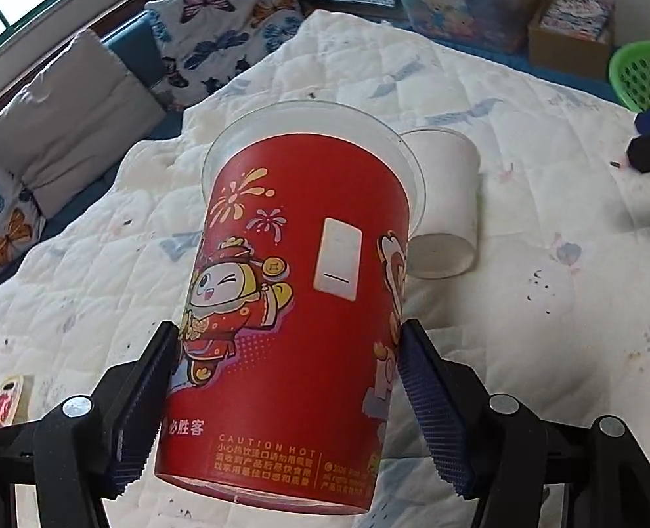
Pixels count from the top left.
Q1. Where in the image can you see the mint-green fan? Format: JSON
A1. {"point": null}

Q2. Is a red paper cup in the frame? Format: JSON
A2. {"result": true}

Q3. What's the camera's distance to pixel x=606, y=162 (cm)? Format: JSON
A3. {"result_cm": 27.1}

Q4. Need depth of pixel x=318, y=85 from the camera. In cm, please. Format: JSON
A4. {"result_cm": 47.1}

